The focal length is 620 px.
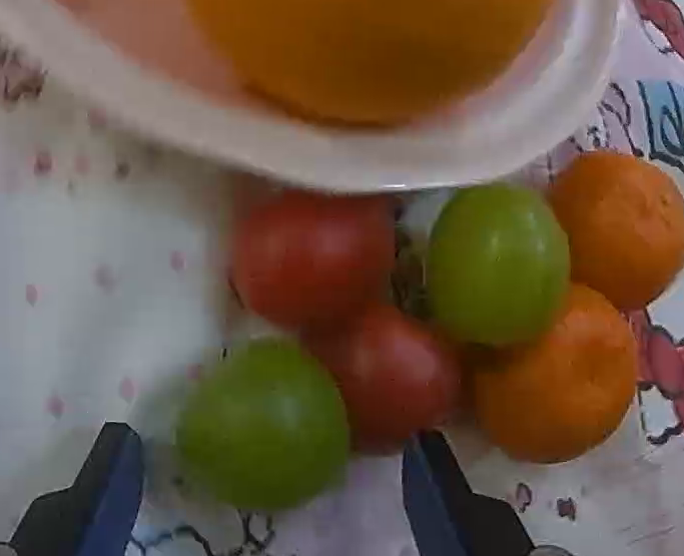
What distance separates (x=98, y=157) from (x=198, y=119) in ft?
0.087

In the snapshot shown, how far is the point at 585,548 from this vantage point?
0.162m

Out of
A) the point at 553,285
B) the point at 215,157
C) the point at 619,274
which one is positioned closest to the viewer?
the point at 215,157

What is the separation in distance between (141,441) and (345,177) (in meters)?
0.067

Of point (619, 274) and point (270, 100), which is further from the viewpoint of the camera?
point (619, 274)

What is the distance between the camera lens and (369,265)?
0.406ft

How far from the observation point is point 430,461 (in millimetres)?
105

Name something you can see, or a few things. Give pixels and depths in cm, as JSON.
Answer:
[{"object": "shallow white plate", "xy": [87, 45], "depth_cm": 10.1}]

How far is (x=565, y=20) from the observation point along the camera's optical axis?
0.528 feet

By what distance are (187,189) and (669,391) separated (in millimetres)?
162

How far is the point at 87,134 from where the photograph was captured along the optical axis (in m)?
0.117

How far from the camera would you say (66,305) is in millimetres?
114

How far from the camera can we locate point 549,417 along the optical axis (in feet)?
0.434

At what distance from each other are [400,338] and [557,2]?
0.115 metres

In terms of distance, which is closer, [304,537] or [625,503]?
[304,537]

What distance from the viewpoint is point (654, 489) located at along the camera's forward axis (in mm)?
173

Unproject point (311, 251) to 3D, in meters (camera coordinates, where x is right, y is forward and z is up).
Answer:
(-0.006, 0.118, 0.005)

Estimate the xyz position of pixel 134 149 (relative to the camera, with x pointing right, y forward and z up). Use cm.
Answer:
(-4.3, 12.1, 2.7)
